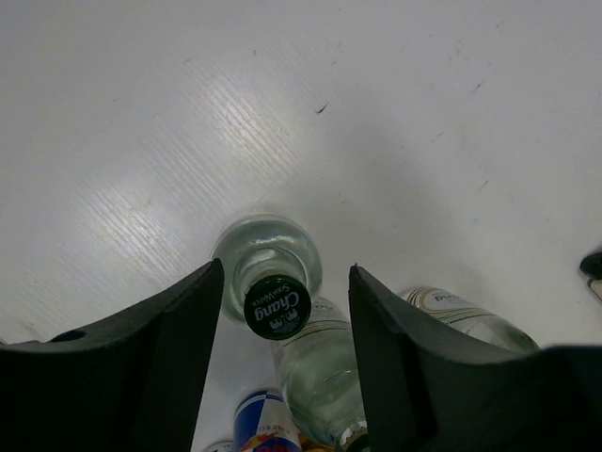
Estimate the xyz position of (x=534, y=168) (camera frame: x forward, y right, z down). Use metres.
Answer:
(0.345, 0.222, -0.057)

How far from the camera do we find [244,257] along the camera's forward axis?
7.09 inches

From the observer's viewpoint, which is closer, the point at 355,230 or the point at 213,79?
the point at 213,79

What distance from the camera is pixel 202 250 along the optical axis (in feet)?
0.992

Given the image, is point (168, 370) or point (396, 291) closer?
point (168, 370)

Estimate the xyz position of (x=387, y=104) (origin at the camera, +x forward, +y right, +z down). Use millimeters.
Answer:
(316, 75, -106)

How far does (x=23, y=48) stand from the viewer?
268 millimetres

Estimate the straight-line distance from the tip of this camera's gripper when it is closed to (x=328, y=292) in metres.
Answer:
0.180

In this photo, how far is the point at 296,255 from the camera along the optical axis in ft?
0.613

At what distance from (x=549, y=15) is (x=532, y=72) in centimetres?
5.3

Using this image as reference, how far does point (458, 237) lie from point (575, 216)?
0.416 ft

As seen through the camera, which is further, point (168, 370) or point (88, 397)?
point (168, 370)

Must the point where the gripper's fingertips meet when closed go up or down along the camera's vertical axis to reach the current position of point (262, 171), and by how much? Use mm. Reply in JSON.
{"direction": "up", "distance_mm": 64}

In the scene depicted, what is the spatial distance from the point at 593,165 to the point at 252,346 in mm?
367

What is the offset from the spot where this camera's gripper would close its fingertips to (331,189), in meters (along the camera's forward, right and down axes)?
(0.166, 0.033, -0.051)

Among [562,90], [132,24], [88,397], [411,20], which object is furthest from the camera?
[562,90]

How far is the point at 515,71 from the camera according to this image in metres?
0.332

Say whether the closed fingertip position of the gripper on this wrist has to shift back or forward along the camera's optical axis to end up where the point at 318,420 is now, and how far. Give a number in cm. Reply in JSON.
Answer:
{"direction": "forward", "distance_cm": 3.3}

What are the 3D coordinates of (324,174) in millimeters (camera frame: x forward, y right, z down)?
(313, 21, -46)

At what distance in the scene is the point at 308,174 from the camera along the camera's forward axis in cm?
31.1

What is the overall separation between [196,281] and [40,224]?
233 millimetres

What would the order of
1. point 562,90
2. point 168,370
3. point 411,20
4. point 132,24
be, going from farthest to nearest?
point 562,90, point 411,20, point 132,24, point 168,370

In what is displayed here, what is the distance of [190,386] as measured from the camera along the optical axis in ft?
0.357

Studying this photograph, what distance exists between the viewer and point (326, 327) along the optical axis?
0.233 meters

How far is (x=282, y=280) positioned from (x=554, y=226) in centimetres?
32.6

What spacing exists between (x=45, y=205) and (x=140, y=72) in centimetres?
12.6

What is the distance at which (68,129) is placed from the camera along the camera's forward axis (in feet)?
0.911
